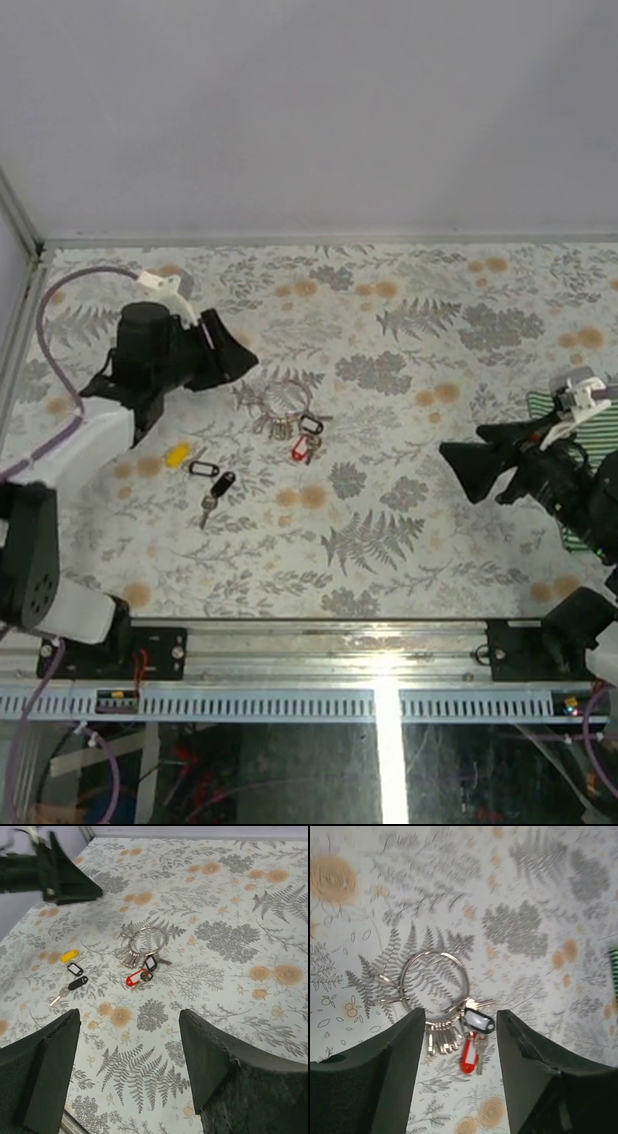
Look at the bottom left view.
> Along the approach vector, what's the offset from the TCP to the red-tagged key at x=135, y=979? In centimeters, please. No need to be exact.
24 centimeters
